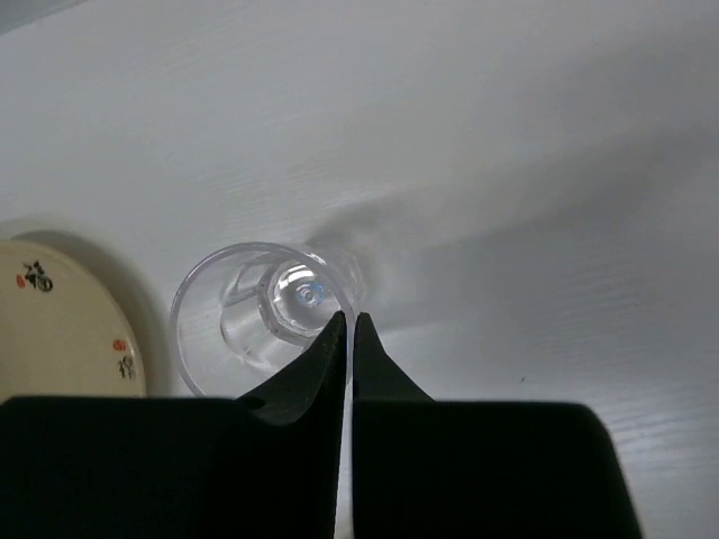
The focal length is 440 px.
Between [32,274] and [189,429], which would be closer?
[189,429]

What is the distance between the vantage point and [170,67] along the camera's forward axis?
22.2cm

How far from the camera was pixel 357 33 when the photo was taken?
0.204 metres

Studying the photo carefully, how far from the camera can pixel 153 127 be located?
227 mm

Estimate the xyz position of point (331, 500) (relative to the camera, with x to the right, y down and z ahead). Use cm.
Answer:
(-0.6, 3.6, 6.8)

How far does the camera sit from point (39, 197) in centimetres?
24.4

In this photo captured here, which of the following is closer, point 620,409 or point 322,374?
point 322,374

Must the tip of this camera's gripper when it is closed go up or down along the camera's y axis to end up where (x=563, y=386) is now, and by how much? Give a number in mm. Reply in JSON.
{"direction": "down", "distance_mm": 38}

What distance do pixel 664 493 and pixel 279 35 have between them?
285mm

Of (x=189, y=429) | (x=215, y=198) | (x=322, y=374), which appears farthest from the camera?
(x=215, y=198)

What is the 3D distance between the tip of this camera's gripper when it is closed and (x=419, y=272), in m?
0.072

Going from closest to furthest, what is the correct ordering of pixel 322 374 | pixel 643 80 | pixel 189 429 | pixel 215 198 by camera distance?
pixel 189 429
pixel 322 374
pixel 643 80
pixel 215 198

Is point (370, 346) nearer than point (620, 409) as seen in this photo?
Yes

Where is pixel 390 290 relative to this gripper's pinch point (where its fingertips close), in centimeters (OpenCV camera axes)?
(1.6, -0.7, 6.7)

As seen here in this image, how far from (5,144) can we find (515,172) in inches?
10.80

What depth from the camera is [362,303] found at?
22.0 centimetres

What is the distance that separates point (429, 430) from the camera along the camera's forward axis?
0.107ft

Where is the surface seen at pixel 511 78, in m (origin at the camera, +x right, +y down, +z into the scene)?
(0.063, -0.084, 0.195)

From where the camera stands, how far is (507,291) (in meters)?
0.207

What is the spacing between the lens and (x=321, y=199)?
0.710ft

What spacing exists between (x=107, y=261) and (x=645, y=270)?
27.2 centimetres

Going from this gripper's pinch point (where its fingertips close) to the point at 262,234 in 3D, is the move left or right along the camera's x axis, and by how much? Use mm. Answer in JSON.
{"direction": "left", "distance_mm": 49}

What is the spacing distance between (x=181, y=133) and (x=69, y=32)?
0.269 ft

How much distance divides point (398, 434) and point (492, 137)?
0.621 feet

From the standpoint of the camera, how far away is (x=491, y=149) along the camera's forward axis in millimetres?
200

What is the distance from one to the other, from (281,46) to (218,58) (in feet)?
0.109

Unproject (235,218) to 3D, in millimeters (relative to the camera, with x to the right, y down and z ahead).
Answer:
(-69, -25, 226)
